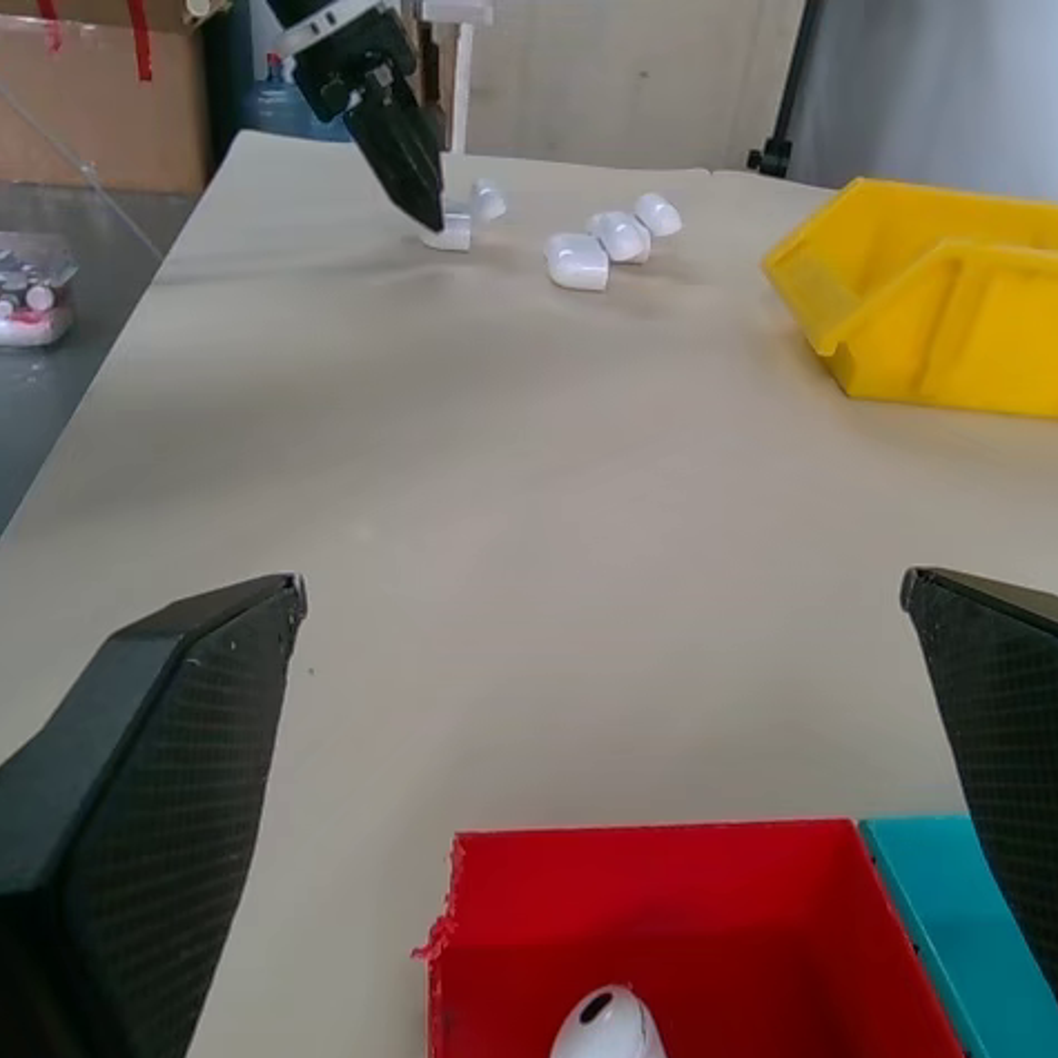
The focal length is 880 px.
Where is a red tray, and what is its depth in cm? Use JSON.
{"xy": [647, 936], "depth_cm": 17.6}
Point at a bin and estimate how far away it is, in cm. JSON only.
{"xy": [1003, 301], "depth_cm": 40.1}
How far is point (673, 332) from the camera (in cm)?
47.1
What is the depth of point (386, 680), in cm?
23.1
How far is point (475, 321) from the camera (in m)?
0.446
